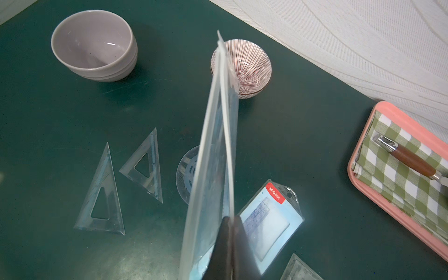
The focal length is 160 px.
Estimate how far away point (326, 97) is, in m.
0.369
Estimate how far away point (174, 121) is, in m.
0.297
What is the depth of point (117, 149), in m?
0.268
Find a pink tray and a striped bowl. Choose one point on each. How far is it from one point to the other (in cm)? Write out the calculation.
Pink tray: pixel (403, 120), depth ≈ 36.2 cm
Striped bowl: pixel (249, 58), depth ≈ 32.6 cm
Difference in the image plane ≈ 37.9 cm
Depth difference = 36.2 − 32.6 = 3.6 cm
Distance = √(difference in the image plane² + depth difference²) = √(37.9² + 3.6²) = 38.1 cm
